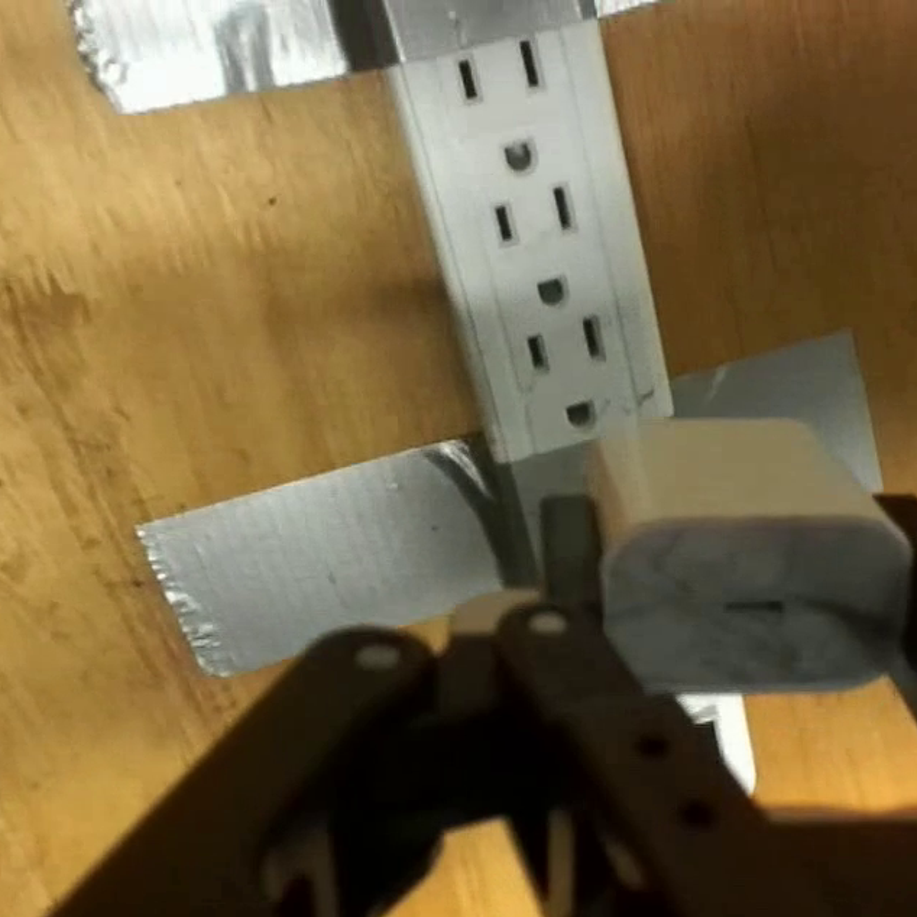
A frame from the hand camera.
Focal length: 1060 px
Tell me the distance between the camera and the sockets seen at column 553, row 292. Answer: About 238 mm.
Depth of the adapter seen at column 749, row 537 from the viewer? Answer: About 146 mm.
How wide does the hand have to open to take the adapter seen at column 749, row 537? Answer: About 42 mm.
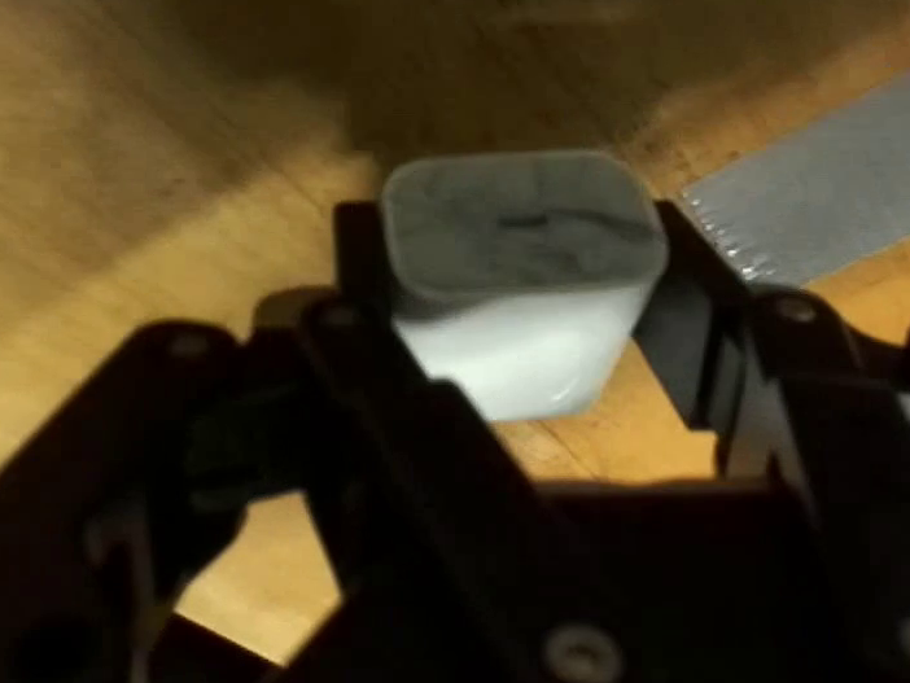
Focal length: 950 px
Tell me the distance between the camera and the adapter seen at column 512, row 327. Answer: About 146 mm.
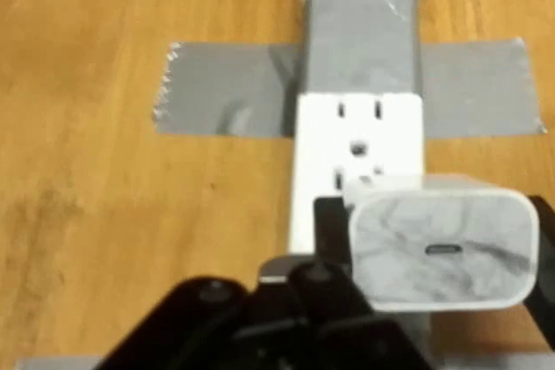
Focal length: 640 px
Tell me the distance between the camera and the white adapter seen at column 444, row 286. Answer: About 149 mm.
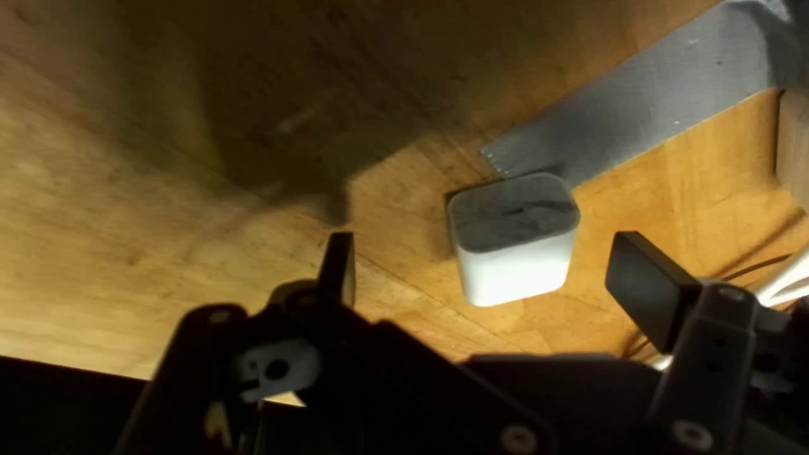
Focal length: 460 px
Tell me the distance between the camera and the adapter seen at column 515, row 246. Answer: About 149 mm.
